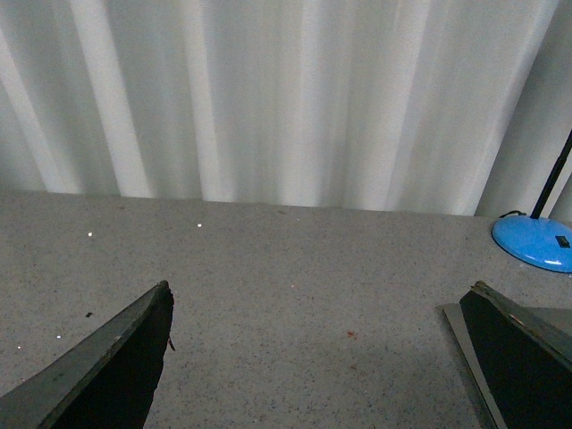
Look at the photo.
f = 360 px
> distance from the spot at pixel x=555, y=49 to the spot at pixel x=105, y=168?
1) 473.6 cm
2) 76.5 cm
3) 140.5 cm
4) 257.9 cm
2
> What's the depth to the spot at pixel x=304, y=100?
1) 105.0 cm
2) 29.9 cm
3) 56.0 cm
3
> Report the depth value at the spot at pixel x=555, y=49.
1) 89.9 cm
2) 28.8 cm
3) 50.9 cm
3
